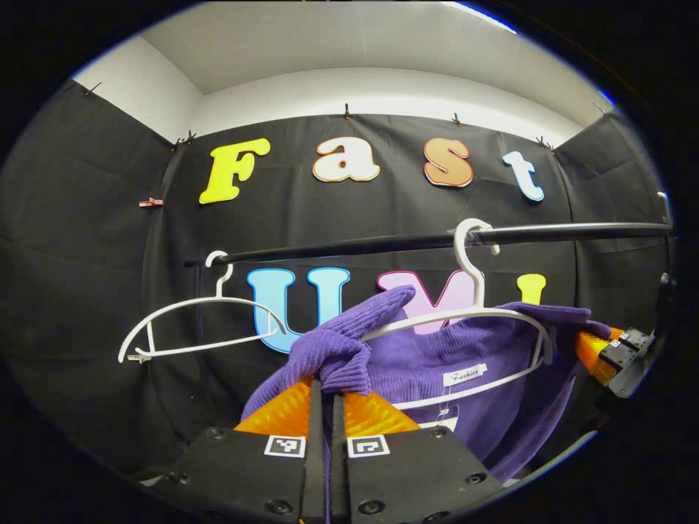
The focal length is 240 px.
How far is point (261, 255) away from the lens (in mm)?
318

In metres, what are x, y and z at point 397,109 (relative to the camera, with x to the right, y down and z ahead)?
(0.247, -0.803, 0.851)

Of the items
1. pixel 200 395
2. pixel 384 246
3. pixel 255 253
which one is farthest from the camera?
pixel 200 395

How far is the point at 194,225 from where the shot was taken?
2.417 feet

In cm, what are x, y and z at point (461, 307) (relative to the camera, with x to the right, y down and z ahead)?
(36.8, 16.4, 68.1)

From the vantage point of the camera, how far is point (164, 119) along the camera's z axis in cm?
83.4

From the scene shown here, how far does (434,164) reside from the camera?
30.58 inches

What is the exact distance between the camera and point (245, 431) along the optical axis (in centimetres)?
6.3

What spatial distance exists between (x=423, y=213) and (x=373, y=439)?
77.2 cm

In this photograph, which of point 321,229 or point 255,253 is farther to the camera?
point 321,229

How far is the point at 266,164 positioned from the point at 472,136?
90.3cm

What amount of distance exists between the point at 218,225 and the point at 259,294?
12.89 inches

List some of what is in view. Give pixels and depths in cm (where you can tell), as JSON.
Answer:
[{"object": "black rail", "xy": [444, 239], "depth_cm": 21.3}, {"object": "white hanger", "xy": [480, 313]}, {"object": "purple ribbed garment", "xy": [444, 364]}]

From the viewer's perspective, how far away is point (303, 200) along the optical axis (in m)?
0.76

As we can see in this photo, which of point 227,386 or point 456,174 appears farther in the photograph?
point 456,174

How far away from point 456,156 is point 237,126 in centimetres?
99.6

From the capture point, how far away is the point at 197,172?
30.42 inches

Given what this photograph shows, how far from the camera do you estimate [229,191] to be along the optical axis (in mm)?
757
